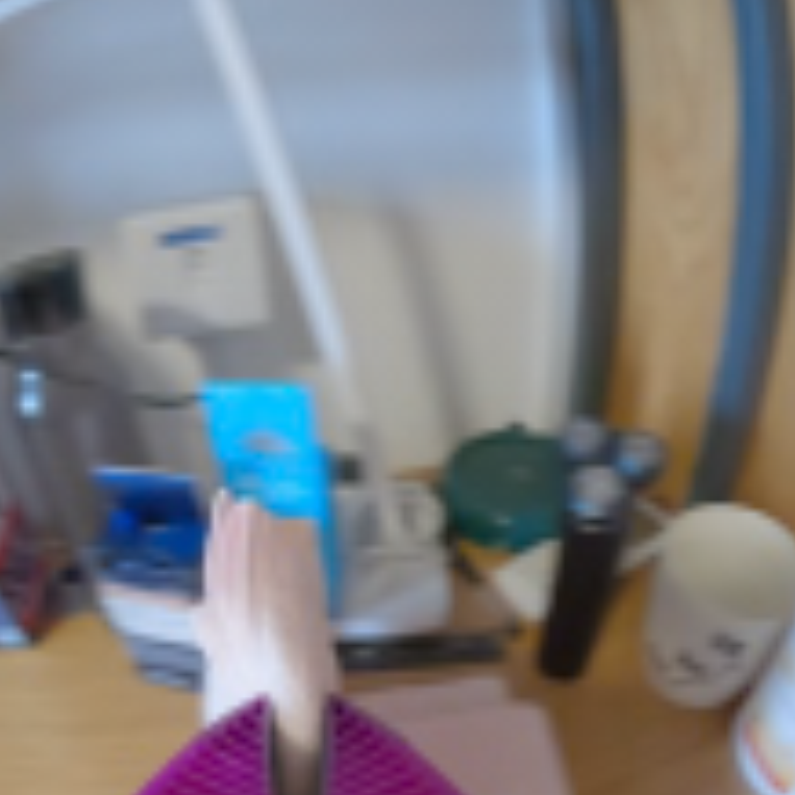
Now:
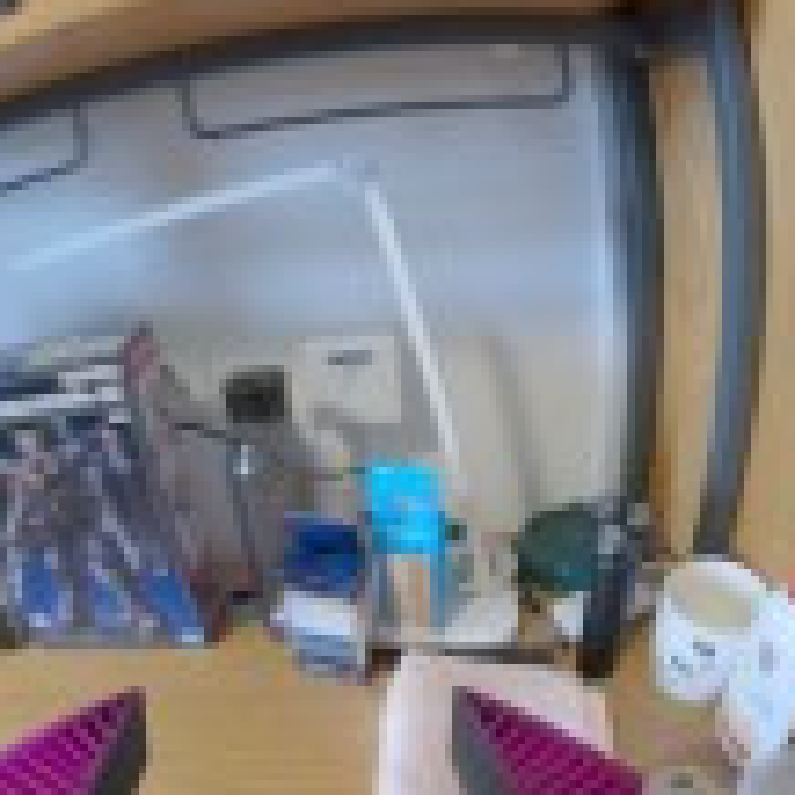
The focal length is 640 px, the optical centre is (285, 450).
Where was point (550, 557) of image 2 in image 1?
[486, 504]
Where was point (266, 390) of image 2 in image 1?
[41, 283]
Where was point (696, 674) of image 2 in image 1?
[712, 677]
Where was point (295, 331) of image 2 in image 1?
[119, 208]
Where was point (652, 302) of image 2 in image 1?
[613, 158]
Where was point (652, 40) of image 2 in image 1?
out of view
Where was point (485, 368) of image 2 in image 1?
[385, 247]
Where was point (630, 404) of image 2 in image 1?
[584, 294]
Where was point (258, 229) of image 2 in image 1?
[66, 77]
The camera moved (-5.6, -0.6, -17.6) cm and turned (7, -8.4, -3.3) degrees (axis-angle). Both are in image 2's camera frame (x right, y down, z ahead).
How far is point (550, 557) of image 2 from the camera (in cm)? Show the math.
Same point in image 1: (486, 504)
Lens distortion: too large to triangulate
Estimated depth ≈ 58.3 cm
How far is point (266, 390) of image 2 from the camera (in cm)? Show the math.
Same point in image 1: (41, 283)
Lens distortion: too large to triangulate
Estimated depth ≈ 50.7 cm
